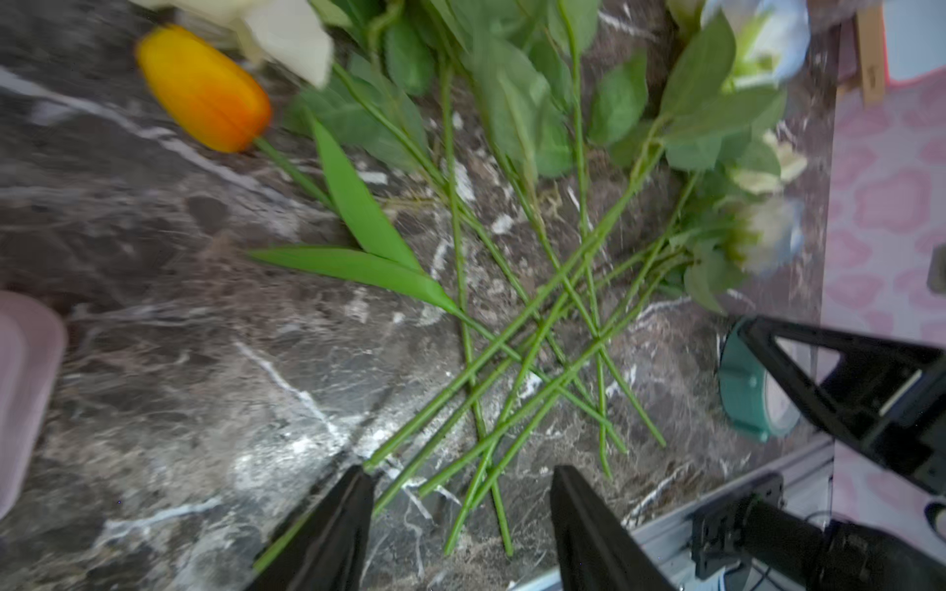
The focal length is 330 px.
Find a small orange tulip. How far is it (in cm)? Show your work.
Position in the image: (212, 97)
Edges: (173, 118), (227, 57)
Apparent span = sqrt((227 - 173)^2 + (118 - 57)^2) = 81 px
Real span ≈ 3.1 cm
Depth = focal length * real span / apparent span = 330 * 3.1 / 81 = 12.6 cm
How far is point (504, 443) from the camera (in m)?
0.239
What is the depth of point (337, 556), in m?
0.065
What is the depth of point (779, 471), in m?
0.447
